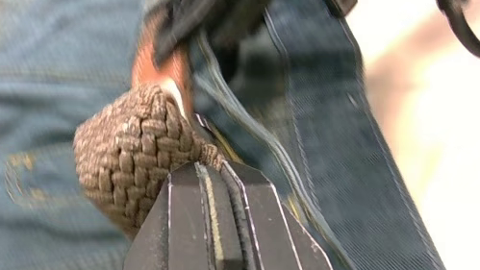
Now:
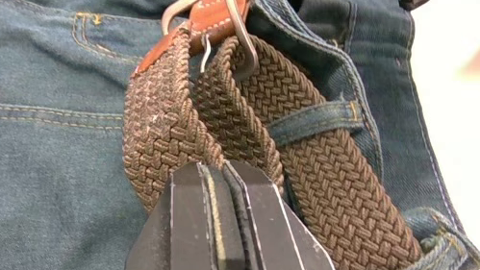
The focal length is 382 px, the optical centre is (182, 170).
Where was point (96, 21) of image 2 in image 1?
[27, 161]
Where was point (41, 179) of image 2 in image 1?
out of view
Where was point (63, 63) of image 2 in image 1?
[4, 224]
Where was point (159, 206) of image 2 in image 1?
on the gripper
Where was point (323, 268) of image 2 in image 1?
on the gripper
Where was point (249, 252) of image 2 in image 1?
on the gripper
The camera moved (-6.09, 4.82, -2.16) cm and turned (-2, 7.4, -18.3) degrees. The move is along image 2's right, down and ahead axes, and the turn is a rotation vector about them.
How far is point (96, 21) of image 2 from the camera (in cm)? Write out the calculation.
Same point in image 1: (27, 161)
Lens distortion: small
With the camera's turn undone = (27, 161) rotated by (2, -7.4, 18.3) degrees = (-20, 87)
Shift in x = -20 - 96 = -116 px
Pixels from centre = -20 - 182 = -202 px
Depth = (focal length * move right - pixels from centre * move ahead) / shift = (382 * (-6.09) - (-202) * (-2.16)) / (-116) = (-2326.38 - 436.32) / (-116) = -2762.7 / (-116) = 23.8 cm
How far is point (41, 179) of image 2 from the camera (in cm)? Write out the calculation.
Same point in image 1: out of view, so can't triangulate
Depth ~ 18.6 cm
